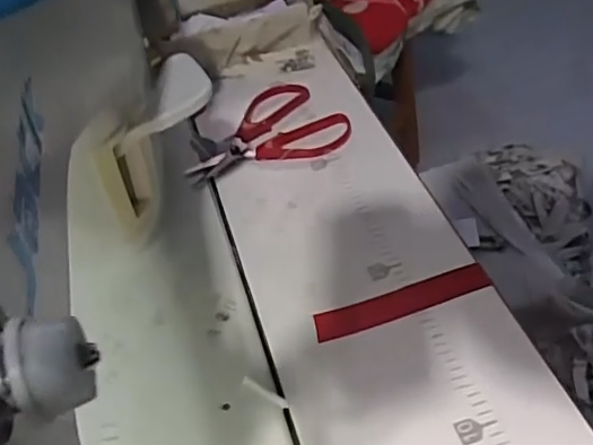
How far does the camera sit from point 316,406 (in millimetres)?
300

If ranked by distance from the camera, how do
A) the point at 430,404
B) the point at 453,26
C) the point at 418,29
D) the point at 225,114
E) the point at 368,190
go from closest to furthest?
the point at 430,404 < the point at 368,190 < the point at 225,114 < the point at 418,29 < the point at 453,26

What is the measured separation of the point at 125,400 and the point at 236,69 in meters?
0.286

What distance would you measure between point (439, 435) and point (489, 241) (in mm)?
505

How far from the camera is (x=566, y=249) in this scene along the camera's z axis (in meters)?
1.228

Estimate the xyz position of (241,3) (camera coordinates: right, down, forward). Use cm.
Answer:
(-4.9, -19.2, 56.8)

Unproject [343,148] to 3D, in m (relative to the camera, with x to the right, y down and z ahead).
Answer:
(0.031, -0.049, 0.426)

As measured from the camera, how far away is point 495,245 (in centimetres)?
75.3

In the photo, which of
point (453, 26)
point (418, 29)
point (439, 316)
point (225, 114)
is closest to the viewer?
point (439, 316)

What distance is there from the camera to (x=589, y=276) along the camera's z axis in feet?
3.953

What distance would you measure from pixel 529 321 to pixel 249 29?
42.9 centimetres

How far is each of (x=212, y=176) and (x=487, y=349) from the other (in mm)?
208

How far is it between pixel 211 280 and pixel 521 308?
1.456 feet

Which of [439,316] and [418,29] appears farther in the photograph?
[418,29]

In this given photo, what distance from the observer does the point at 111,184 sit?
33.0 centimetres

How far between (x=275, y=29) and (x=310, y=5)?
0.115 ft

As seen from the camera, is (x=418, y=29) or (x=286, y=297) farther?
(x=418, y=29)

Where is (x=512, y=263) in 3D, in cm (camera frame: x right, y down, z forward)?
(24.6, 4.7, 73.4)

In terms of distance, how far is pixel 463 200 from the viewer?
79.9cm

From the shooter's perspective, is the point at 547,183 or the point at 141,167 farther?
the point at 547,183

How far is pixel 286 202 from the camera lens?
39.8cm

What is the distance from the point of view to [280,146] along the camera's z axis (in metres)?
0.427

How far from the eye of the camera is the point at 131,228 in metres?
0.362
